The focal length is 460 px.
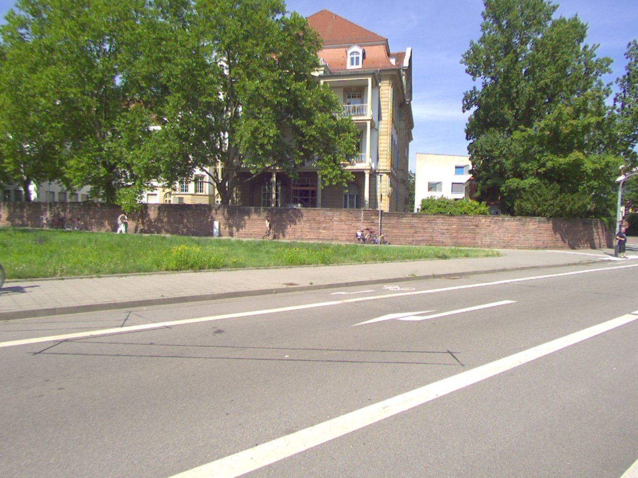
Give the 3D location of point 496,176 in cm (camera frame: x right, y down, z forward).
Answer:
(2144, -738, 5682)

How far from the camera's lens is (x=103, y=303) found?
8.15 metres

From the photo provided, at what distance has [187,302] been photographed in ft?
29.5

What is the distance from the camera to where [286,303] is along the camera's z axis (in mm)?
9243

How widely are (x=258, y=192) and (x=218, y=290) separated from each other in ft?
125

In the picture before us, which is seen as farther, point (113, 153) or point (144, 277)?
point (113, 153)

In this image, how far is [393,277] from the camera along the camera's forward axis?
44.6 ft

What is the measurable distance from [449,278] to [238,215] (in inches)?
851

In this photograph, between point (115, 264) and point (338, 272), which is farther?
point (338, 272)

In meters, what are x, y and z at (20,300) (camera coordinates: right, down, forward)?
(-5.29, 1.04, 7.98)

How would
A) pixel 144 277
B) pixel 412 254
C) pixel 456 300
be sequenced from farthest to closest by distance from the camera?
pixel 412 254 > pixel 144 277 > pixel 456 300

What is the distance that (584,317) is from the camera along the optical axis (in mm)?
8313

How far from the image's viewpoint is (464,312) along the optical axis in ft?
28.3

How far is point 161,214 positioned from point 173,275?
25.6 metres

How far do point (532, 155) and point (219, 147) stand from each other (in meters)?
24.4

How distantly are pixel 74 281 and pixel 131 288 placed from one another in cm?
161

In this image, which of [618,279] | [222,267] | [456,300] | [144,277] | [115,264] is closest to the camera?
[456,300]

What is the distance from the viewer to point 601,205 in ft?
140

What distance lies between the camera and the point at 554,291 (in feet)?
38.5

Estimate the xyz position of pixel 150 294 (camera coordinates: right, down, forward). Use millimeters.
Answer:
(-3342, 1058, 9032)

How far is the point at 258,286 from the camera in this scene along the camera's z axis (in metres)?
10.7

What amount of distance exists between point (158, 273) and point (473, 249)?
1946 cm

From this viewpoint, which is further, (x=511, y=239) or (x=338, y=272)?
(x=511, y=239)
